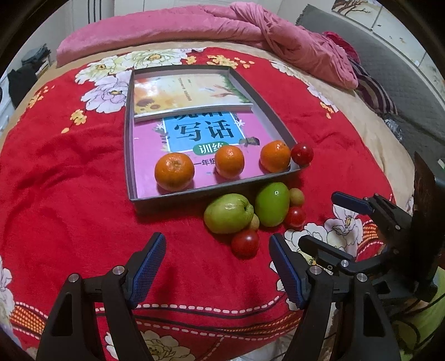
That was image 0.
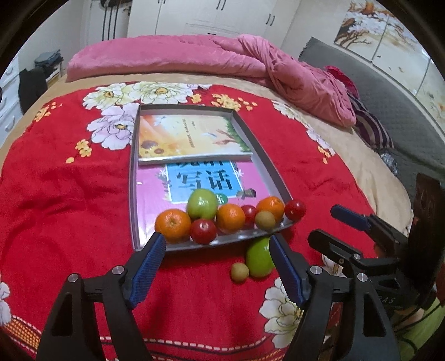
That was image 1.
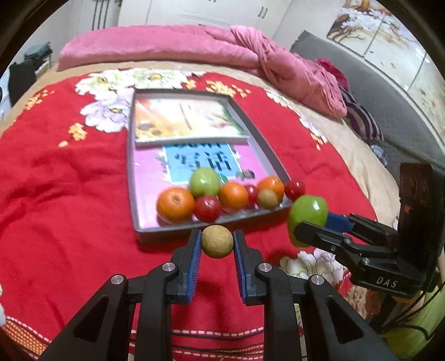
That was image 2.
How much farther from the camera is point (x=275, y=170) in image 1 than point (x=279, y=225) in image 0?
7.6 cm
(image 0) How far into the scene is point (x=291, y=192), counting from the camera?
21.0 cm
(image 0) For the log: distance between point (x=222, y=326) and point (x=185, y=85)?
37.6 cm
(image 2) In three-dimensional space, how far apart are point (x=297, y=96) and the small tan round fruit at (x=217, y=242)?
78.1 cm
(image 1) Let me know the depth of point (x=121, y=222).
19.1 cm
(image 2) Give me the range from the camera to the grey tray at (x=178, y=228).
15.6 cm
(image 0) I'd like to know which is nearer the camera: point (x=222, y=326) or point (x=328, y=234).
Point (x=222, y=326)
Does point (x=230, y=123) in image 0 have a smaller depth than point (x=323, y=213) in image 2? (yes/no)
No
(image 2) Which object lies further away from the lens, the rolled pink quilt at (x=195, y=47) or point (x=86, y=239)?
The rolled pink quilt at (x=195, y=47)
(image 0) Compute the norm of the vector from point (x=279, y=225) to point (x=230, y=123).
16.9 cm
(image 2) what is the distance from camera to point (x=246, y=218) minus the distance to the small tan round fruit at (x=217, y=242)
9.1 cm
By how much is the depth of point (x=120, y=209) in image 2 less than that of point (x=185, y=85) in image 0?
10.4 cm
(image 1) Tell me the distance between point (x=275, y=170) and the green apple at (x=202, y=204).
15.2 cm
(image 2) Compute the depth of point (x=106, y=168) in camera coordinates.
19.5 cm
